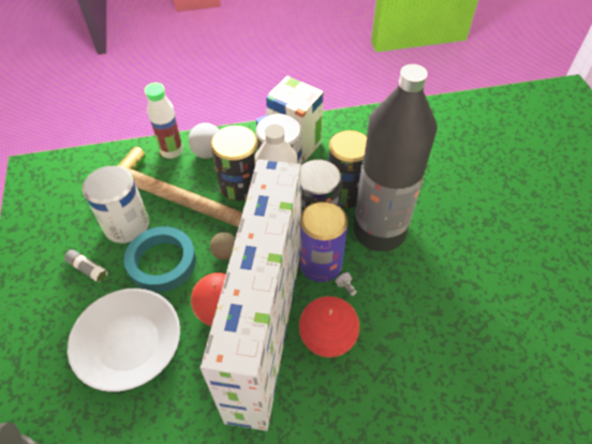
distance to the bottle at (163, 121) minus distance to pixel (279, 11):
-1.726 m
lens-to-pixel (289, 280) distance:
0.705 m
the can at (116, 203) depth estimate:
0.764 m
